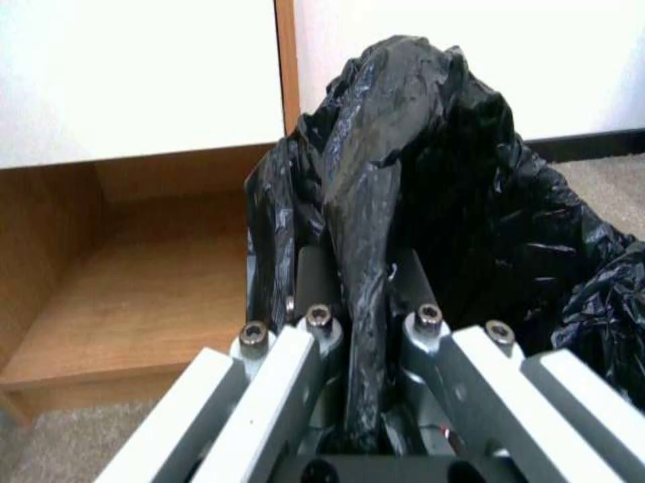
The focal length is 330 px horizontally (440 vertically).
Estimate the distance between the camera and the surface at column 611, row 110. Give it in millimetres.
724

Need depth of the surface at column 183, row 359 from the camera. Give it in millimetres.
397

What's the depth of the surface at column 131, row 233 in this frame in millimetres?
557

